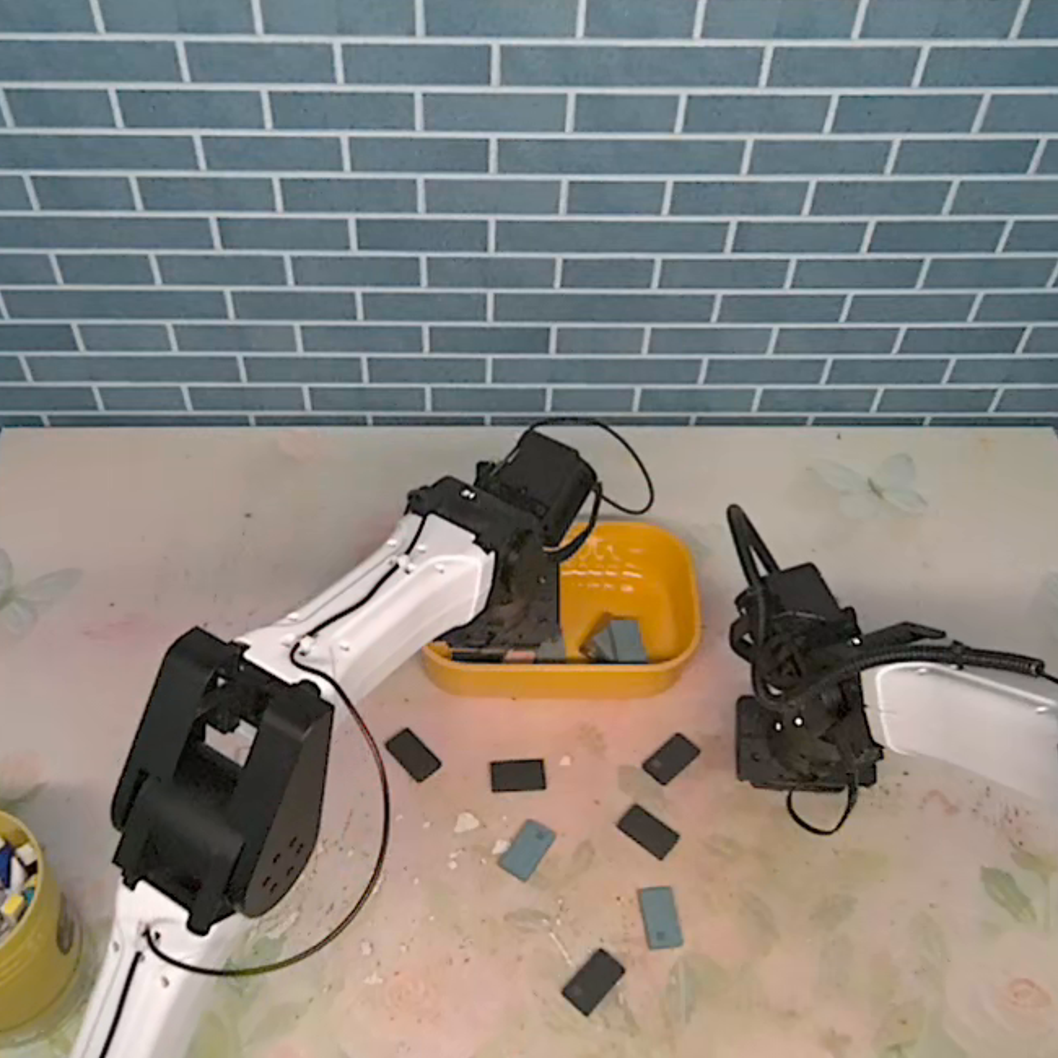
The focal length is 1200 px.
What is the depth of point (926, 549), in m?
1.159
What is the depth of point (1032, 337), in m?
1.178
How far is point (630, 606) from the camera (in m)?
1.099
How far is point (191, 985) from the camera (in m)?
0.627
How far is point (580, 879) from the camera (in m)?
0.934
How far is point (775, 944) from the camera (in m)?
0.900
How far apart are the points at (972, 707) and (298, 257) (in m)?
0.727
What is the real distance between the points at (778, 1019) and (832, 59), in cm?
73.8
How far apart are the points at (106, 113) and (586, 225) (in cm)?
41.7
